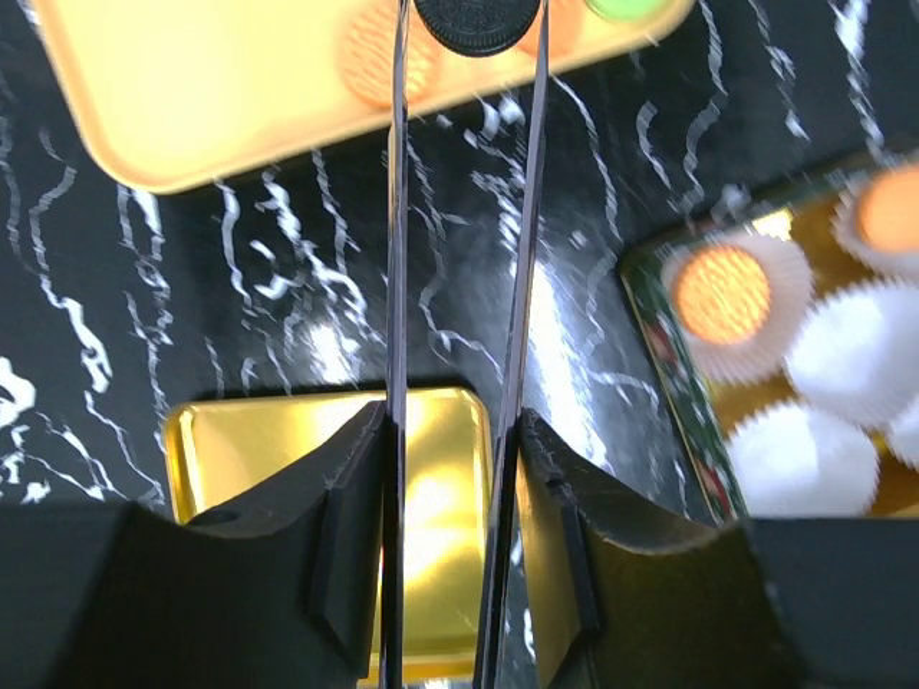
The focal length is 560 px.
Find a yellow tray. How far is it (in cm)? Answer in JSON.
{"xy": [190, 92], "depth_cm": 27.8}
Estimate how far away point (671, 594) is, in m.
0.05
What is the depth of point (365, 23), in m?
0.26
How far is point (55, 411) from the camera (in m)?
0.31
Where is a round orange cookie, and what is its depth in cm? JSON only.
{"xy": [722, 286], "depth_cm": 28.0}
